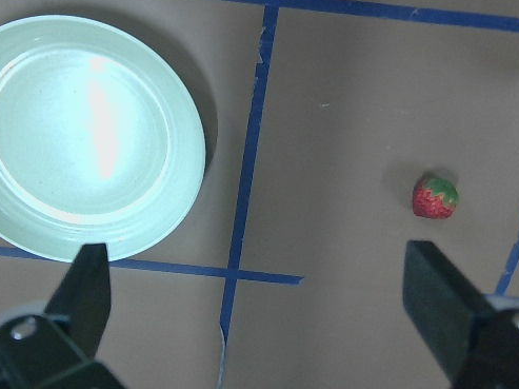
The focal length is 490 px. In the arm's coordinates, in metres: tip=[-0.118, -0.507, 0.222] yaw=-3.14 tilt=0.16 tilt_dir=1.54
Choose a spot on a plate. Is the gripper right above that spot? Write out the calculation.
Plate: at (70, 130)
Going straight down, the gripper lands at: (242, 80)
Error right in the picture ≈ -0.132 m
Error up in the picture ≈ -0.036 m
Picture right, in the arm's axes = (cos(yaw), sin(yaw)) = (cos(-3.14), sin(-3.14)) = (-1.000, -0.002)
Picture up, in the arm's axes = (-sin(yaw), cos(yaw)) = (0.002, -1.000)
Move = error right × picture right + error up × picture up = -0.132 × (-1.000, -0.002) + (-0.036) × (0.002, -1.000) = (0.132, 0.036) m
Target = tip + move = (-0.118, -0.507) + (0.132, 0.036) = (0.014, -0.471) m
Distance to move = √(0.132² + 0.036²) = 0.137 m
Lined up (within 0.02 m)? 0.137 ≥ 0.02, so no
